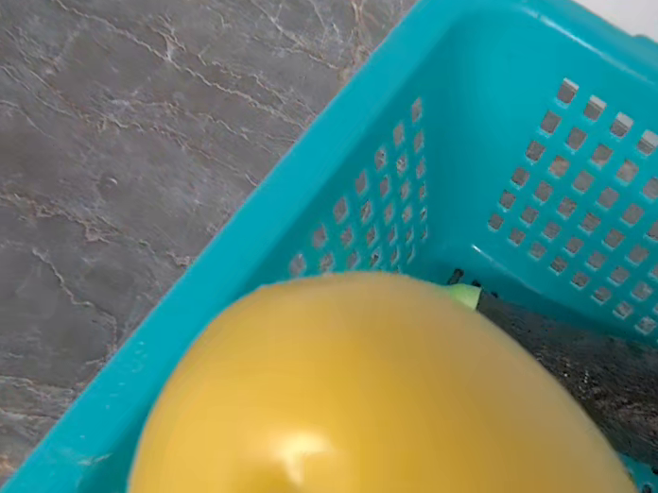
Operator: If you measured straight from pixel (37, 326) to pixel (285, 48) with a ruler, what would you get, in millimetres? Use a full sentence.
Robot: The distance of pixel (37, 326) from pixel (285, 48) is about 165mm.
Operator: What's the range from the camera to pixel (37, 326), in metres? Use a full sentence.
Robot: The camera is separated from pixel (37, 326) by 0.270m.
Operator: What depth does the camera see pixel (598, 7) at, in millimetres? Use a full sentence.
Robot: In camera coordinates, pixel (598, 7) has a depth of 332mm.
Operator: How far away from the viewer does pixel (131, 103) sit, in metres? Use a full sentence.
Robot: Seen from the camera, pixel (131, 103) lies at a depth of 0.312m.
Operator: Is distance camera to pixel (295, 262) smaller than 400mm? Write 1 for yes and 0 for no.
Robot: 1
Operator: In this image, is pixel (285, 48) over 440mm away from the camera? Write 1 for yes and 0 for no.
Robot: 0
